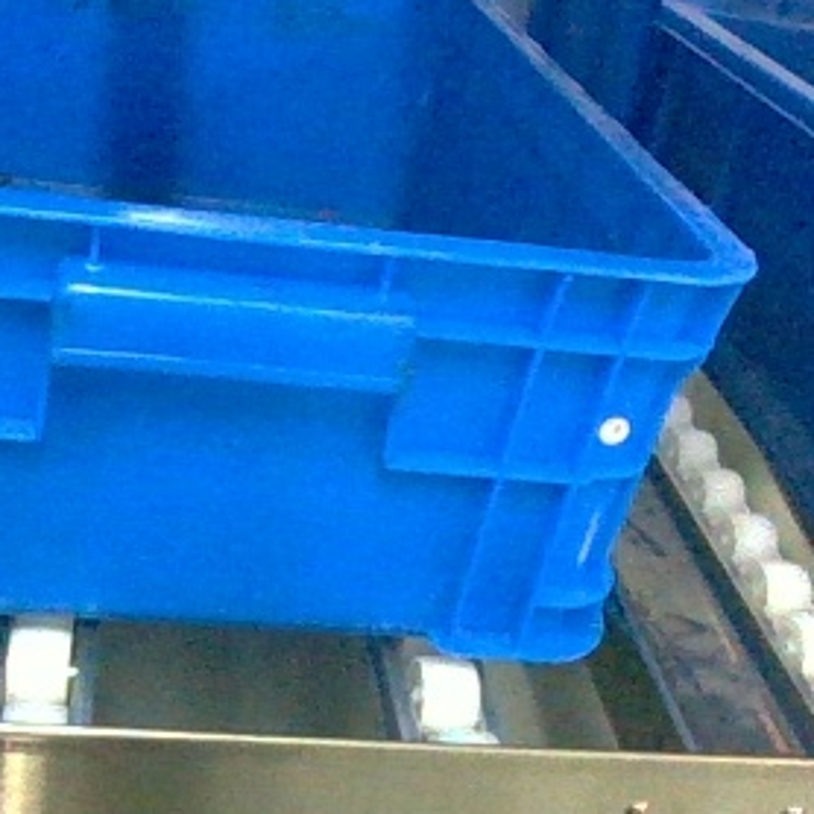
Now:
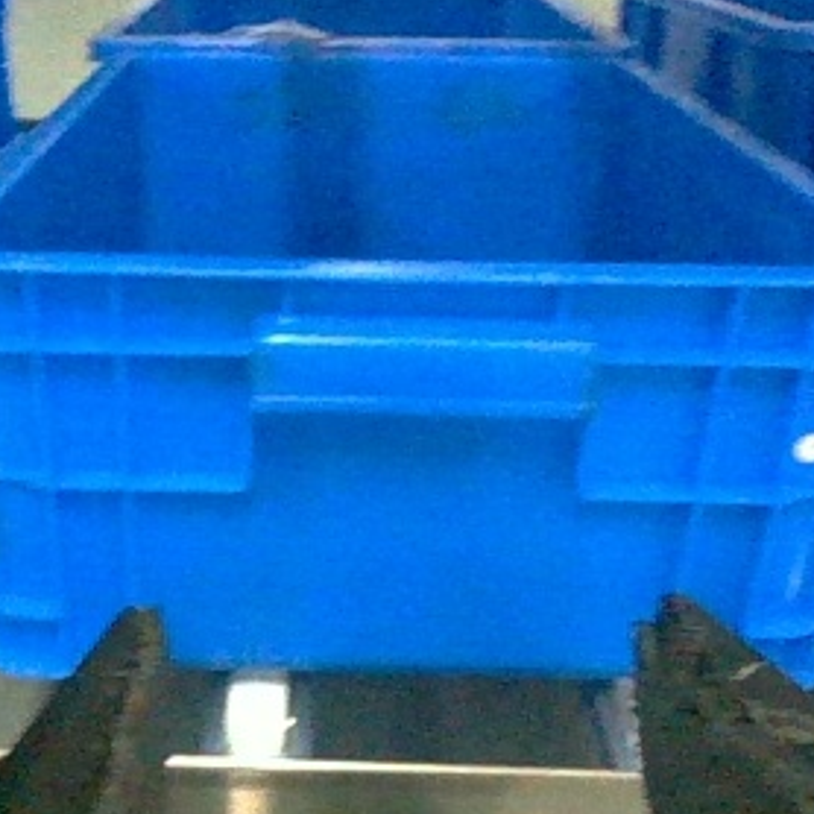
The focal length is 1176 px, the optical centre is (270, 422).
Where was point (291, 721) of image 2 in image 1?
[74, 669]
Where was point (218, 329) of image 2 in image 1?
[17, 269]
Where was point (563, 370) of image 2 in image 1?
[380, 342]
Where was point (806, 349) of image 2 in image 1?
[621, 338]
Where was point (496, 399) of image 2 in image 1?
[309, 367]
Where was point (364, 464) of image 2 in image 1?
[167, 420]
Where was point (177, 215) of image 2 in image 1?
out of view
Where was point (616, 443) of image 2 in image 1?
[426, 415]
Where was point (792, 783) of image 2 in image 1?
on the gripper
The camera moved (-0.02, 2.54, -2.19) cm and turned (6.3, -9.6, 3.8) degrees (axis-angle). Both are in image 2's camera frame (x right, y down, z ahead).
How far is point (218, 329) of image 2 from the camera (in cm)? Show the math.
Match in image 1: (17, 269)
Lens distortion: small
Corrected for the turn = (17, 269) rotated by (-6.3, 9.6, -3.8) degrees = (214, 411)
Disparity in y = 411 − 329 = 82 px
Pixels from centre = 411 − 422 = -11 px
Depth = (focal length × move down − pixels from centre × move ahead) ÷ disparity = (1176 × 2.54 − (-11) × (-2.19)) ÷ 82 = (2987.04 − 24.09) ÷ 82 = 2962.95 ÷ 82 = 36.1 cm
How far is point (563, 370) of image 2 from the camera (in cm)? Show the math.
Match in image 1: (380, 342)
Lens distortion: small
Corrected for the turn = (380, 342) rotated by (-6.3, 9.6, -3.8) degrees = (582, 457)
Disparity in y = 457 − 370 = 87 px
Pixels from centre = 457 − 422 = 35 px
Depth = (focal length × move down − pixels from centre × move ahead) ÷ disparity = (1176 × 2.54 − 35 × (-2.19)) ÷ 87 = (2987.04 − (-76.65)) ÷ 87 = 3063.69 ÷ 87 = 35.2 cm
